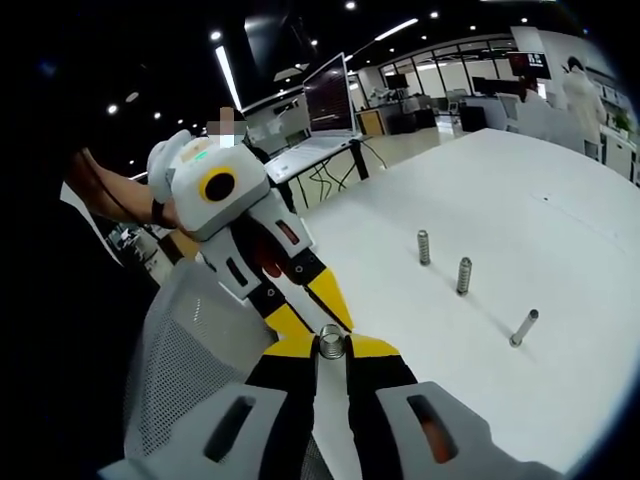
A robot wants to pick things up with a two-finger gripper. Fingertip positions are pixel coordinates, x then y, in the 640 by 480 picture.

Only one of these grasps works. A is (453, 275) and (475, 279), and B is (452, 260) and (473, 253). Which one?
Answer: A

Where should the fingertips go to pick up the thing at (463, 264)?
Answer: [[443, 274], [486, 282]]

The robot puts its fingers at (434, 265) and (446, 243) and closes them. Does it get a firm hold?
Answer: No

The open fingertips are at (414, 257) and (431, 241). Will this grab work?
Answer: Yes

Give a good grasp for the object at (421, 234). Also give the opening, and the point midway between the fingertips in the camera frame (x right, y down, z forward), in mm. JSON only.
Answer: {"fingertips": [[411, 251], [436, 248]], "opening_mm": 38, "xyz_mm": [138, 7, 284]}

